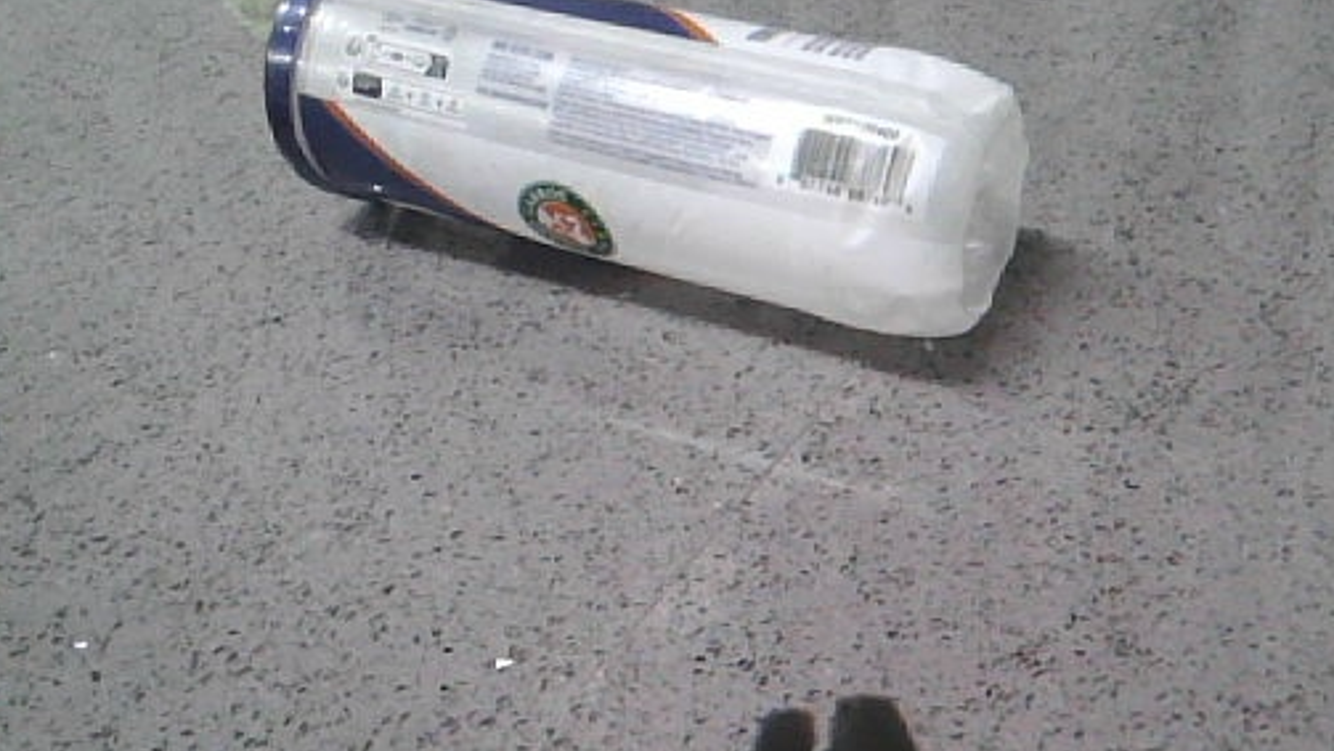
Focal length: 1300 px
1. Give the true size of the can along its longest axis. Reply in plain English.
Roughly 221mm at its longest.
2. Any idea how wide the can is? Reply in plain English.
Something like 70mm.
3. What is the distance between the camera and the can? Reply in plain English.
Estimated at 330mm.
